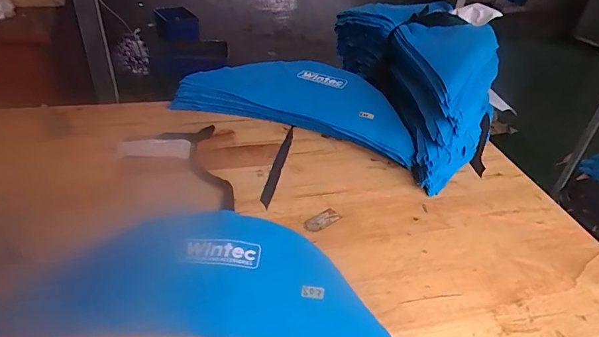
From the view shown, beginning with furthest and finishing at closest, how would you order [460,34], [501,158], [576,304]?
[501,158] → [460,34] → [576,304]

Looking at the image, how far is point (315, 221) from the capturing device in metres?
0.73

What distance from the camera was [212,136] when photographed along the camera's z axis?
3.079 feet

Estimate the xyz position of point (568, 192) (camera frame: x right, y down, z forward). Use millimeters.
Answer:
(802, 69, 1142)

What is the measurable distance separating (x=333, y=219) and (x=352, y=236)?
0.168 feet

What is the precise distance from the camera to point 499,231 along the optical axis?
74.3 cm

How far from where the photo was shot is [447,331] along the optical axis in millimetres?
575

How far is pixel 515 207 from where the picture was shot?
2.609ft

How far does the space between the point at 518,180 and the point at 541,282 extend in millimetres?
287

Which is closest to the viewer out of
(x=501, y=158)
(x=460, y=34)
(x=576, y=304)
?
(x=576, y=304)

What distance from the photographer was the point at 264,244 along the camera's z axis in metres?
0.67

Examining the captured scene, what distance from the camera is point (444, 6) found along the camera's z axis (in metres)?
0.96

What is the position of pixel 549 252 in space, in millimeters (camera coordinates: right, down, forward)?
(454, 152, 704)

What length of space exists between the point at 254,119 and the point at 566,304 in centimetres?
74.5

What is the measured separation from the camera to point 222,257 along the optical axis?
2.103ft

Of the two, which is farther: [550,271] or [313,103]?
[313,103]

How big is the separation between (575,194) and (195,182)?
1.06 metres

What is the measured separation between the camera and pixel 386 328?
573 millimetres

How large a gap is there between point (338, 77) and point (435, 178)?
1.274ft

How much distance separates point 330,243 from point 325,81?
0.48 m

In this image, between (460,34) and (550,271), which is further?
(460,34)

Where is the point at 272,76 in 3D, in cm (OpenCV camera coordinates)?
(-7.0, -23.6, 99.9)

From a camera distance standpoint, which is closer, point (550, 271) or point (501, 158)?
point (550, 271)
